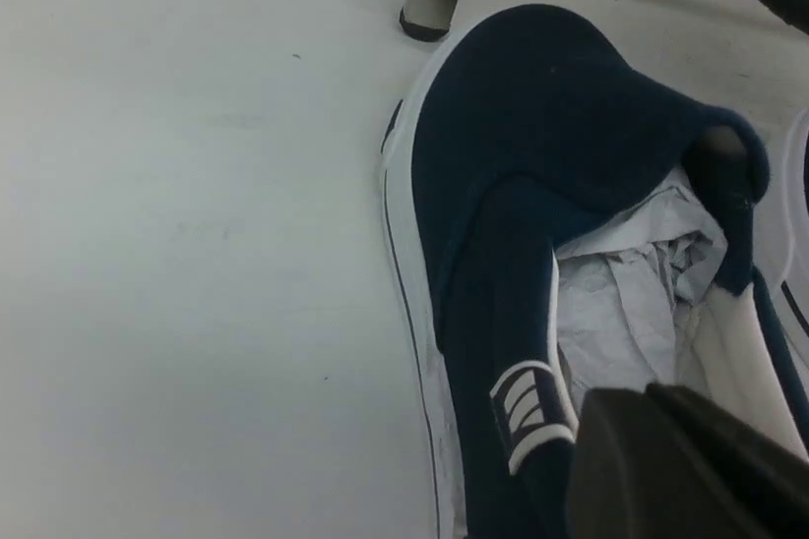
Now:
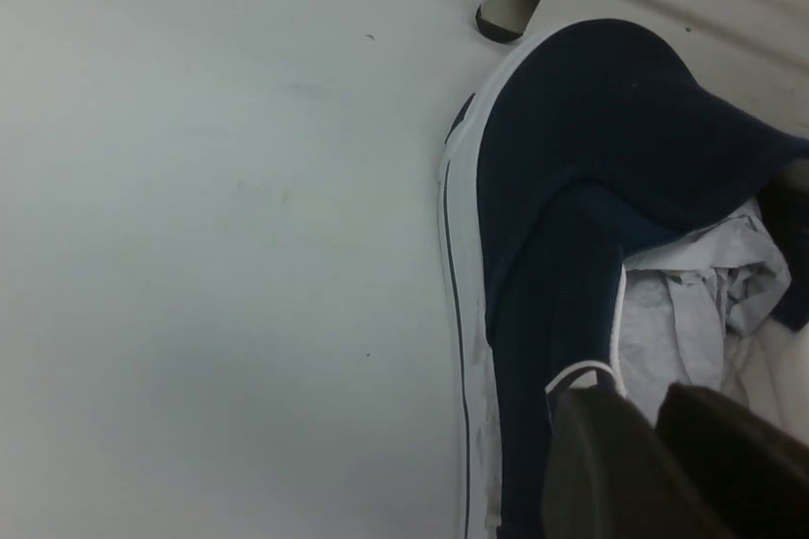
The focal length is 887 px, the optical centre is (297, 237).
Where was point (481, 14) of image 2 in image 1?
[404, 16]
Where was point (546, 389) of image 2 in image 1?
[491, 394]
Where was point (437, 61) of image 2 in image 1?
[365, 69]
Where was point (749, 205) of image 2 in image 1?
[674, 176]
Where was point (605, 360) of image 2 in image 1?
[543, 357]
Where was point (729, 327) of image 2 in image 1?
[678, 297]
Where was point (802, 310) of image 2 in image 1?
[740, 274]
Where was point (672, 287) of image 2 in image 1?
[614, 267]
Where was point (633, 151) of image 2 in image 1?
[554, 139]
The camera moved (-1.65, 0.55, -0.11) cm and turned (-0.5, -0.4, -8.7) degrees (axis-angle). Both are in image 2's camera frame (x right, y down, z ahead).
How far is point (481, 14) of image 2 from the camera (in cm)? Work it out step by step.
Same point in image 1: (404, 16)
Lens distortion: small
Without the rotation = (404, 16) rotated by (0.5, 0.4, 8.7) degrees = (443, 27)
Parallax in x = 443 - 481 = -38 px
Pixels from centre = 443 - 297 = 146 px
Depth = (focal length × move right - pixels from centre × move ahead) / parallax = (887 × (-1.65) - 146 × (-0.11)) / (-38) = (-1463.55 - (-16.06)) / (-38) = -1447.49 / (-38) = 38.1 cm
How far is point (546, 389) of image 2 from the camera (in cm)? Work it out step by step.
Same point in image 1: (491, 394)
Lens distortion: small
Without the rotation = (491, 394) rotated by (0.5, 0.4, 8.7) degrees = (472, 414)
Parallax in x = 472 - 546 = -74 px
Pixels from centre = 472 - 297 = 175 px
Depth = (focal length × move right - pixels from centre × move ahead) / parallax = (887 × (-1.65) - 175 × (-0.11)) / (-74) = (-1463.55 - (-19.25)) / (-74) = -1444.3 / (-74) = 19.5 cm
